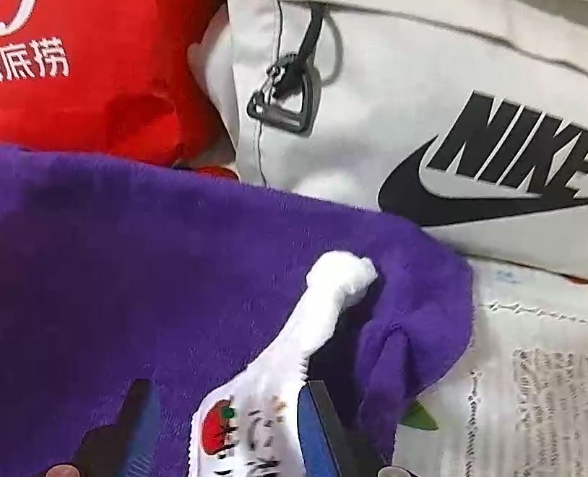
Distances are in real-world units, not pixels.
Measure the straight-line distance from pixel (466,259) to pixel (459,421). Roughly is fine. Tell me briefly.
Just about 96 mm.
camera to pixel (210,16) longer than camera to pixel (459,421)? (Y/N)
Y
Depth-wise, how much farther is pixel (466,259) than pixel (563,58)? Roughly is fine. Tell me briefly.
Depth difference is 69 mm.
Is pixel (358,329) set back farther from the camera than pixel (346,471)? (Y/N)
Y
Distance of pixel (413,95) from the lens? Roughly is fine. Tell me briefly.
Close to 190 mm.
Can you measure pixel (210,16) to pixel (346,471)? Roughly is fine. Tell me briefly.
~267 mm
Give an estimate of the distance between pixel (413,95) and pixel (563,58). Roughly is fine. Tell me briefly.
approx 82 mm
